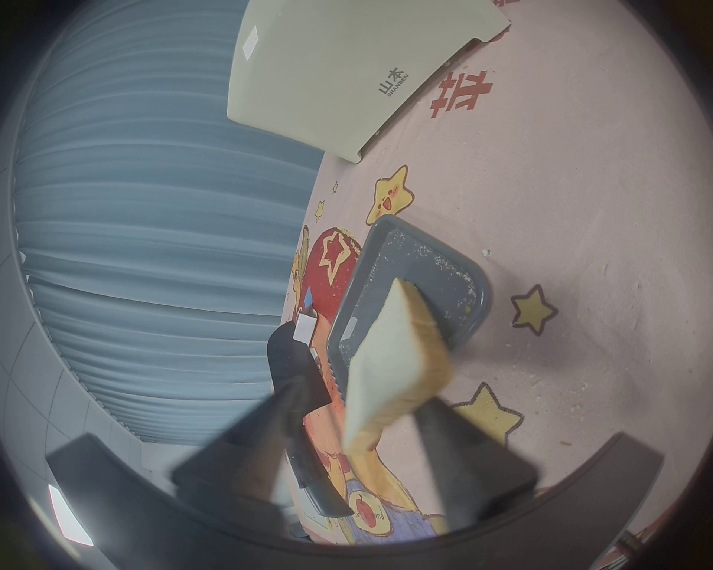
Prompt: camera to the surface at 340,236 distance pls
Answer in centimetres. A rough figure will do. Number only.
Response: 23

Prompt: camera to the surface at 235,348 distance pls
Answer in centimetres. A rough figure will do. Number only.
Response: 117

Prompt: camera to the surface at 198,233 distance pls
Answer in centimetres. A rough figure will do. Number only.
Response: 71

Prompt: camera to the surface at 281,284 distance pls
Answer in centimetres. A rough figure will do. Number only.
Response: 106

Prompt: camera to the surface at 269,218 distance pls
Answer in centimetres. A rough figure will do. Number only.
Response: 81

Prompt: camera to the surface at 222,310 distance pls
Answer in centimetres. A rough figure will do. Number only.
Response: 93

